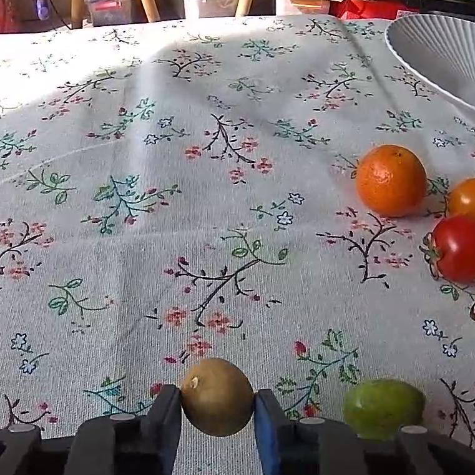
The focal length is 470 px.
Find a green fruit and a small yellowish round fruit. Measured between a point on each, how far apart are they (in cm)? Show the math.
Green fruit: at (377, 406), depth ≈ 16.8 cm
Small yellowish round fruit: at (217, 395), depth ≈ 14.3 cm
Difference across the image ≈ 6.3 cm
Depth difference = 16.8 − 14.3 = 2.5 cm
Straight-line distance = √(difference across the image² + depth difference²) = √(6.3² + 2.5²) = 6.8 cm
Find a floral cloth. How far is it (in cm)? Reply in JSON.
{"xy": [106, 209], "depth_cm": 26.0}
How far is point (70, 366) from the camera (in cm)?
20.2
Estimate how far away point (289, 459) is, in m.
0.103
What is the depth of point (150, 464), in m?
0.103
